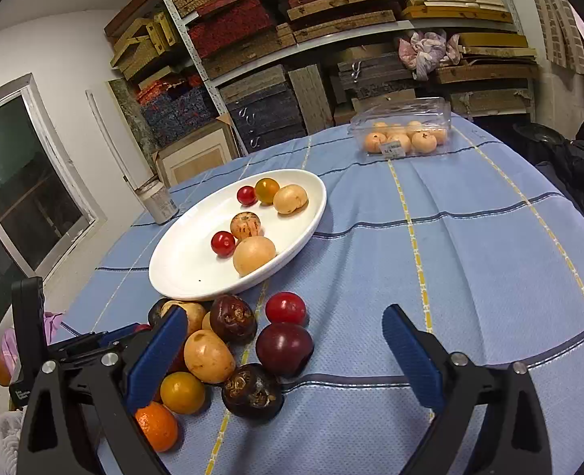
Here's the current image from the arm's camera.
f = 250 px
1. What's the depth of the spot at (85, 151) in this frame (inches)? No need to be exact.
41
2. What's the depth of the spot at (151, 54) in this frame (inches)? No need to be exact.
42
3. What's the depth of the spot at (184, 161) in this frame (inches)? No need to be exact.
56
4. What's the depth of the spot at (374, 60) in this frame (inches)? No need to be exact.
38
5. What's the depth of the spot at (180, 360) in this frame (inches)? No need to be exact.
7
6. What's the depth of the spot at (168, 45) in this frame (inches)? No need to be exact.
42
